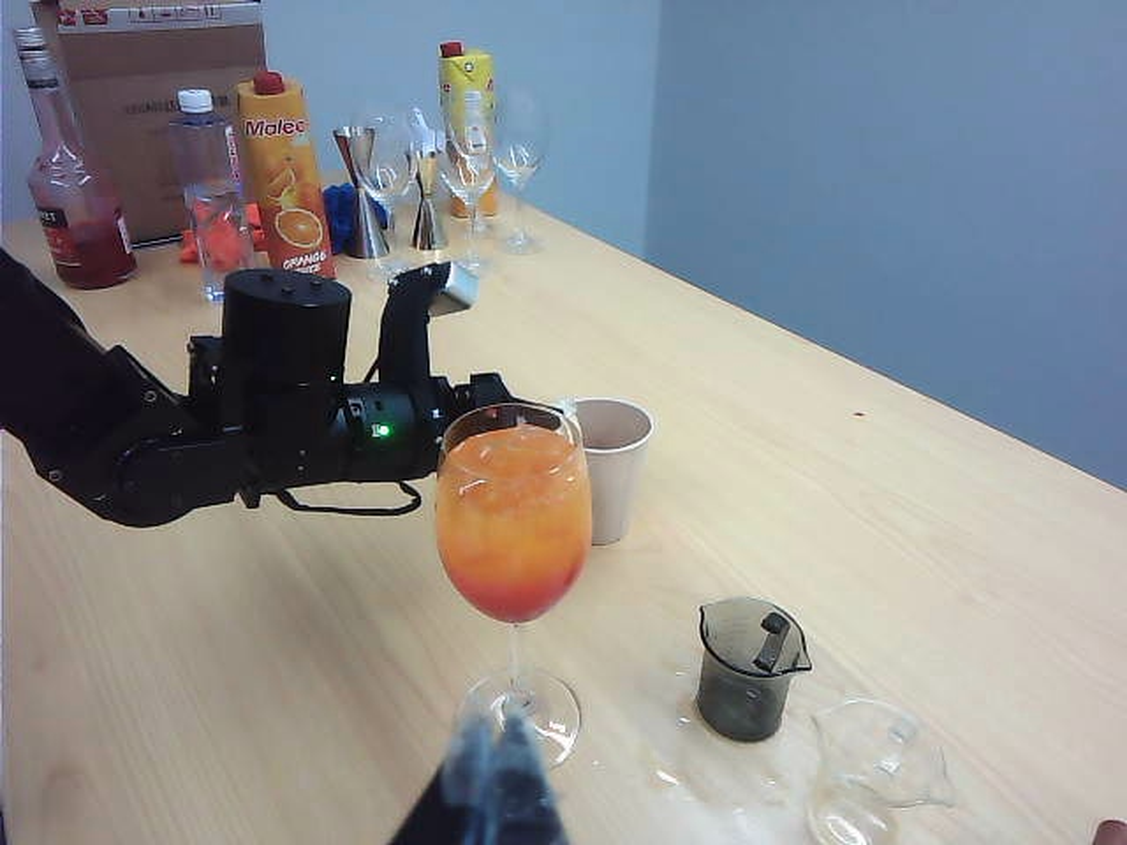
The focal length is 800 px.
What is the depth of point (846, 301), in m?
1.95
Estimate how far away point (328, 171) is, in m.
1.49
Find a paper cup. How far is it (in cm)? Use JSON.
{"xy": [608, 465], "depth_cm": 55.9}
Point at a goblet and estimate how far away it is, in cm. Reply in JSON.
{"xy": [515, 530], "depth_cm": 35.9}
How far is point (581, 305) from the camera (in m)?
0.98
